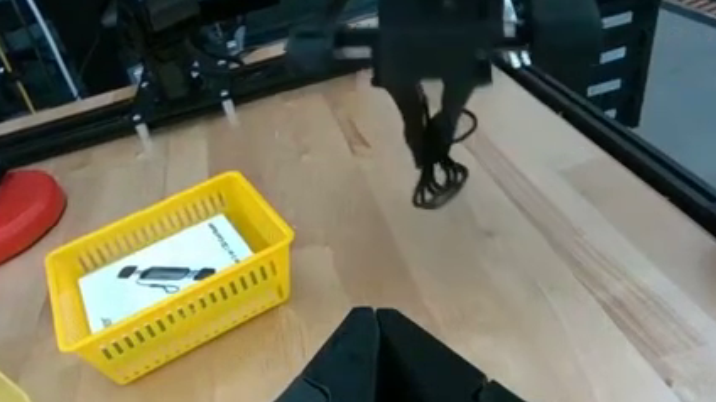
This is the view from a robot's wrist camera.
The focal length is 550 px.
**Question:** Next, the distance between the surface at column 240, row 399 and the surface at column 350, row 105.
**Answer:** approximately 38.0 cm

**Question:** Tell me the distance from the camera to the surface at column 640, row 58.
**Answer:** approximately 75.2 cm

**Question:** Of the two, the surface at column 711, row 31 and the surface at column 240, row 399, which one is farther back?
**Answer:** the surface at column 711, row 31

